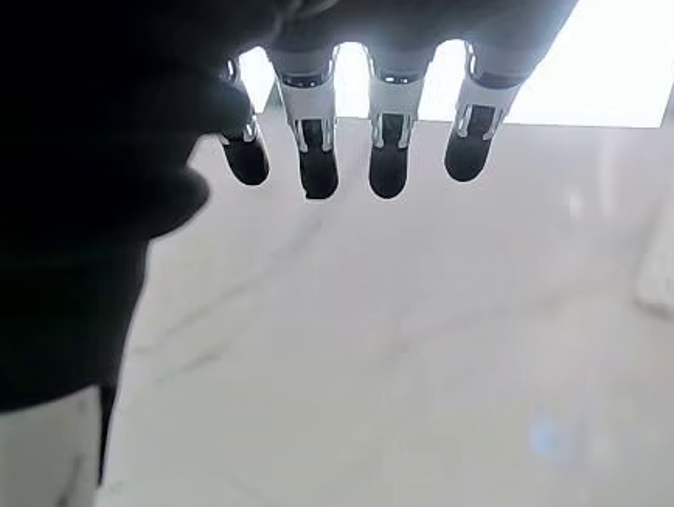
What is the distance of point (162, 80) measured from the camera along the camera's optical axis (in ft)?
0.186

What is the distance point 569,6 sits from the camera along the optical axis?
0.070 m

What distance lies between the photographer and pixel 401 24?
0.079 m

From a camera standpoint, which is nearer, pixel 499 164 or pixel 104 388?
pixel 104 388

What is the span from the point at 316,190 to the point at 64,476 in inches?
5.48

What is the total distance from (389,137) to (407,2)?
0.262 feet

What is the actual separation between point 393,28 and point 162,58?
4.1cm

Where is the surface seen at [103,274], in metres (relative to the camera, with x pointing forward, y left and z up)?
(0.062, 0.029, -0.003)

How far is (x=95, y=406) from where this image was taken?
0.226ft

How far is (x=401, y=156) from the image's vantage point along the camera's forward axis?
16.1cm

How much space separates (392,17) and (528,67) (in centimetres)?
3.8

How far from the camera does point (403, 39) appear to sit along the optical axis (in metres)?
0.085

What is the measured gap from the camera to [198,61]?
6.0cm

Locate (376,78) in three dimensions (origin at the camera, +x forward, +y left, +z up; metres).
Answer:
(0.124, -0.010, 0.044)

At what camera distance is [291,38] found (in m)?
0.082

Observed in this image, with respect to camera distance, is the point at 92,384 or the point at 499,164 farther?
the point at 499,164

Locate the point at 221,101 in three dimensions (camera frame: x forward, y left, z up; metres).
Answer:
(0.067, 0.016, 0.021)

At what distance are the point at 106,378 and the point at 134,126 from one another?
0.035 m

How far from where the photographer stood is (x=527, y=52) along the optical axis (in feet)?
0.286
